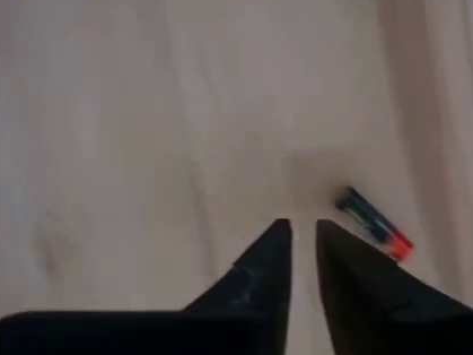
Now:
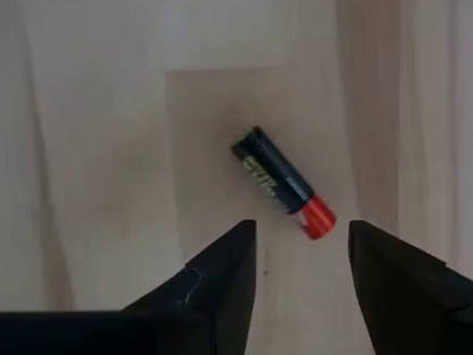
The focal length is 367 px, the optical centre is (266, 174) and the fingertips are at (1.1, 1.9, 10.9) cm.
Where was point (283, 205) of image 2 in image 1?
[376, 239]
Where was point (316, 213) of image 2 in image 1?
[400, 243]
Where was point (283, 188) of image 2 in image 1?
[375, 228]
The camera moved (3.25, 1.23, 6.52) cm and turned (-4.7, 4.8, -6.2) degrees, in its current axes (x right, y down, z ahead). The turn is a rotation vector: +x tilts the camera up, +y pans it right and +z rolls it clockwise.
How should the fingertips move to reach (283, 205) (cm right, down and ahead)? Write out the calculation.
Match in image 1: (376, 239)
Lens distortion: small
Corrected for the turn = (376, 239) rotated by (4.7, -4.8, 6.2) degrees = (336, 217)
Disparity in x = 336 - 283 = 53 px
Pixels from centre = 336 - 266 = 70 px
Depth = (focal length * move right - pixels from centre * move ahead) / disparity = (367 * 3.25 - 70 * 6.52) / 53 = (1192.75 - 456.4) / 53 = 736.35 / 53 = 13.9 cm
Right of the camera = (x - centre x) * depth / focal length = (283 - 266) * 13.9 / 367 = 0.6 cm
Down from the camera = (y - centre y) * depth / focal length = (205 - 174) * 13.9 / 367 = 1.2 cm
From the fingertips = (right, down, depth) - fingertips = (0.6, 1.2, 13.9) - (1.1, 1.9, 10.9) = (-0.5, -0.7, 3.0) cm
Between the fingers? no
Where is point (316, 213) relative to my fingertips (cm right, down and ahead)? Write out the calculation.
Match in image 1: (400, 243)
Lens distortion: small
Corrected for the turn = (400, 243) rotated by (4.7, -4.8, 6.2) degrees = (358, 223)
Disparity in x = 358 - 316 = 42 px
Pixels from centre = 358 - 266 = 92 px
Depth = (focal length * move right - pixels from centre * move ahead) / disparity = (367 * 3.25 - 92 * 6.52) / 42 = (1192.75 - 599.84) / 42 = 592.91 / 42 = 14.1 cm
Right of the camera = (x - centre x) * depth / focal length = (316 - 266) * 14.1 / 367 = 1.9 cm
Down from the camera = (y - centre y) * depth / focal length = (213 - 174) * 14.1 / 367 = 1.5 cm
From the fingertips = (right, down, depth) - fingertips = (1.9, 1.5, 14.1) - (1.1, 1.9, 10.9) = (0.8, -0.4, 3.2) cm
Between the fingers? no
